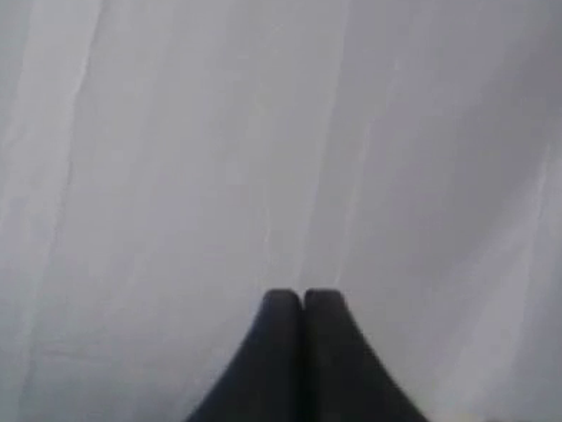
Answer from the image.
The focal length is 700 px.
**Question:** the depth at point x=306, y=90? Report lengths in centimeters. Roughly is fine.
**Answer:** ~75 centimeters

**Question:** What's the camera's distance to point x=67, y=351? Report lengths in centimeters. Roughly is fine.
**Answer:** ~78 centimeters

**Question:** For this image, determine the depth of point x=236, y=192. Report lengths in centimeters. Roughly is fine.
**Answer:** ~77 centimeters

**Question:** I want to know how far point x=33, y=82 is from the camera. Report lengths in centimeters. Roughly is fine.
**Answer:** ~75 centimeters

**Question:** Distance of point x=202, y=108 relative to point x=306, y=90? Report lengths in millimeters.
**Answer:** ~115 millimeters

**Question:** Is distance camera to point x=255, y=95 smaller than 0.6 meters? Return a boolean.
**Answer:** false

